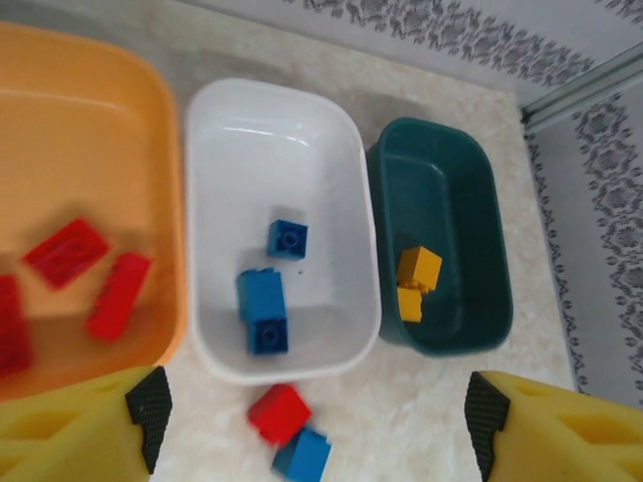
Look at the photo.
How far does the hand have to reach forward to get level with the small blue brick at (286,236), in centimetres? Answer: 26.6 centimetres
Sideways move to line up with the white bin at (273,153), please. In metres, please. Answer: 0.045 metres left
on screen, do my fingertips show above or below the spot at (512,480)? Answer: Above
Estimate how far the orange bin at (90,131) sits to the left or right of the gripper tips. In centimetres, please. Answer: 18.8 centimetres left
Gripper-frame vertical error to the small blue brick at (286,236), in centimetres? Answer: 8.3 centimetres down
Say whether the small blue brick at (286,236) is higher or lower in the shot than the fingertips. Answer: Higher
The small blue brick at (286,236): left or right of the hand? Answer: Left
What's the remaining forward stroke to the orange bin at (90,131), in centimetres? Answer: 26.1 centimetres
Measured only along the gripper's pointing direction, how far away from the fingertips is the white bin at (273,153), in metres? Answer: 0.330 metres
